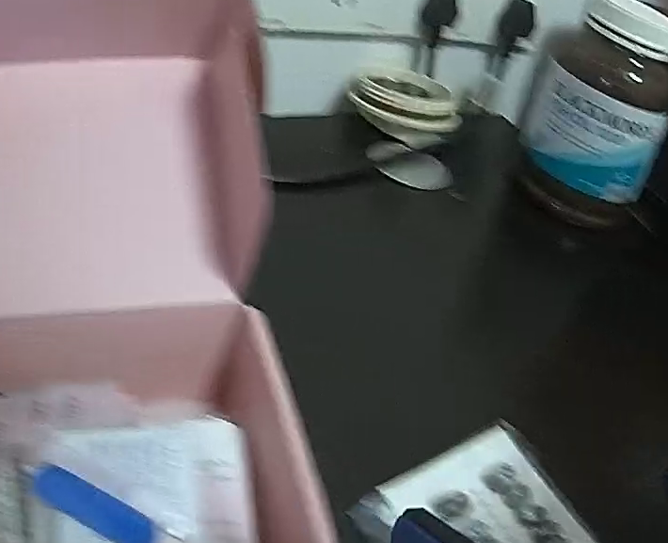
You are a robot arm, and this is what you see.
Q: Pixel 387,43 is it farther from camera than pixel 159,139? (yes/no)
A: Yes
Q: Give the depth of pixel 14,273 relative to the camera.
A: About 9.7 in from the camera.
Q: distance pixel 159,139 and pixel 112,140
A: Roughly 0.8 in.
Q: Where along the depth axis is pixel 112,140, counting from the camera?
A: 10.7 in, roughly.
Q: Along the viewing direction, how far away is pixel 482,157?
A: That's 22.0 in.
